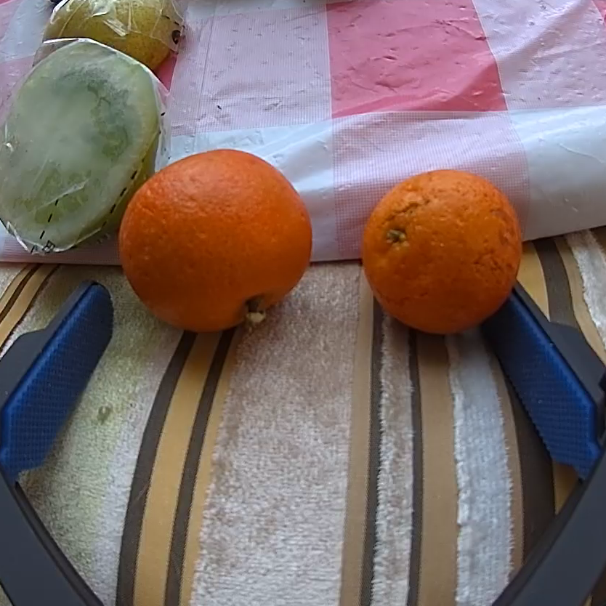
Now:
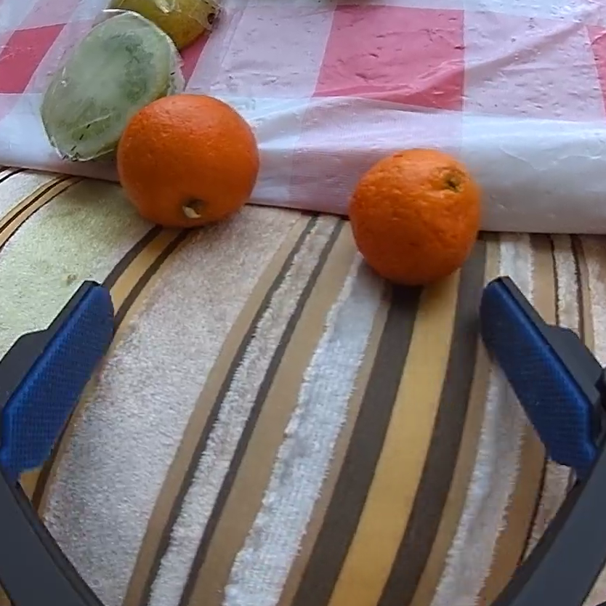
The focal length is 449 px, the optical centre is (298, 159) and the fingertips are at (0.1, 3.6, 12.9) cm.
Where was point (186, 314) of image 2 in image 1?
[286, 430]
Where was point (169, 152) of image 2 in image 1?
[215, 256]
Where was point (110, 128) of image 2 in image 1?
[88, 201]
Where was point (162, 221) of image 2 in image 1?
[212, 329]
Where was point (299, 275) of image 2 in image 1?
[397, 345]
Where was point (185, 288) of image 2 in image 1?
[269, 396]
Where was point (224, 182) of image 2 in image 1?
[288, 267]
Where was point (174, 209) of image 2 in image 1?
[231, 318]
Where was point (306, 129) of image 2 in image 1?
[339, 159]
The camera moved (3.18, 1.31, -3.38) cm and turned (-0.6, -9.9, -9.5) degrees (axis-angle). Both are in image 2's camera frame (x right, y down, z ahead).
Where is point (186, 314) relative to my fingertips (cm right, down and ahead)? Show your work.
In image 1: (286, 430)
Lens distortion: large, but it mostly cancels out here
Without the rotation = (286, 430) rotated by (0.6, 9.9, 9.5) degrees = (319, 425)
Disparity in x = 319 - 186 = 133 px
Pixels from centre = 319 - 298 = 21 px
Depth = (focal length * move right - pixels from centre * move ahead) / disparity = (449 * 3.18 - 21 * (-3.38)) / 133 = (1427.82 - (-70.98)) / 133 = 1498.8 / 133 = 11.3 cm
Right of the camera ≈ -3.0 cm
Down from the camera ≈ 4.2 cm
Offset = (right, down, depth) - fingertips = (-3.0, 4.2, 11.3) - (0.1, 3.6, 12.9) = (-3.1, 0.6, -1.6) cm
Is that point where the fingertips would close? maybe
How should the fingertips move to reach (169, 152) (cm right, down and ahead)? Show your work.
In image 1: (215, 256)
Lens distortion: small
Without the rotation = (215, 256) rotated by (0.6, 9.9, 9.5) degrees = (279, 241)
Disparity in x = 279 - 169 = 110 px
Pixels from centre = 279 - 298 = -19 px
Depth = (focal length * move right - pixels from centre * move ahead) / disparity = (449 * 3.18 - (-19) * (-3.38)) / 110 = (1427.82 - 64.22) / 110 = 1363.6 / 110 = 12.4 cm
Right of the camera = (x - centre x) * depth / focal length = (169 - 298) * 12.4 / 449 = -3.6 cm
Down from the camera = (y - centre y) * depth / focal length = (152 - 159) * 12.4 / 449 = -0.2 cm
Offset = (right, down, depth) - fingertips = (-3.6, -0.2, 12.4) - (0.1, 3.6, 12.9) = (-3.7, -3.8, -0.5) cm
Is that point where the fingertips would close? no
